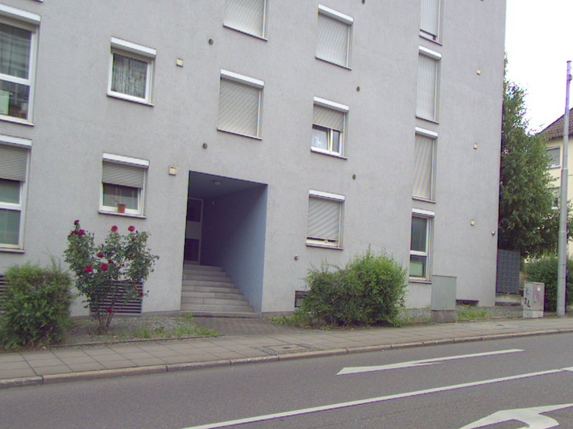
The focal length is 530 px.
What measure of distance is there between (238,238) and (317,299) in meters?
3.82

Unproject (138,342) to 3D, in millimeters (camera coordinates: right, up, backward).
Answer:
(-2737, -2278, -9383)

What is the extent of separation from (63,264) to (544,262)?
16.2 metres

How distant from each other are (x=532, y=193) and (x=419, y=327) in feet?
42.1

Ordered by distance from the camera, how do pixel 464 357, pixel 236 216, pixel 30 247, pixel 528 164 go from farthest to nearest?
pixel 528 164
pixel 236 216
pixel 30 247
pixel 464 357

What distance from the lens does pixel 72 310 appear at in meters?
11.7

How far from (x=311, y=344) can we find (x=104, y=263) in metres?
4.44

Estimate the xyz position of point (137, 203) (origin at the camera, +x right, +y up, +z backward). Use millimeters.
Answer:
(-3752, 264, -12971)

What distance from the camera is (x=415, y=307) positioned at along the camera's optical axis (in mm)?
17530

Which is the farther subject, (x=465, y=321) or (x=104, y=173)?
(x=465, y=321)

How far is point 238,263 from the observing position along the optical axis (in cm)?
1580

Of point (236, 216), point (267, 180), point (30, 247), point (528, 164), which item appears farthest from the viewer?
point (528, 164)

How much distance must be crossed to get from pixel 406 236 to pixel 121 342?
11720mm

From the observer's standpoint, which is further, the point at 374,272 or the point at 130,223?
the point at 374,272

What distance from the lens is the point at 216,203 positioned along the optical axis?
17.4 meters

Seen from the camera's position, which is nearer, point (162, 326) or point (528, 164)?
point (162, 326)

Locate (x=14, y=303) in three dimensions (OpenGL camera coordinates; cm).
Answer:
(-471, -148, -866)

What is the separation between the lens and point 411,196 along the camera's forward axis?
18.7 metres

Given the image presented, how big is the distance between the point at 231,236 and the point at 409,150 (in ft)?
22.6

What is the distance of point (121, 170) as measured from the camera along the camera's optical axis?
12778 mm

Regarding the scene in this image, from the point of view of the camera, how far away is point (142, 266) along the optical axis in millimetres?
10430

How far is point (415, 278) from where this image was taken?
1862cm

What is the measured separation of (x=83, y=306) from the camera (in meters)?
11.8
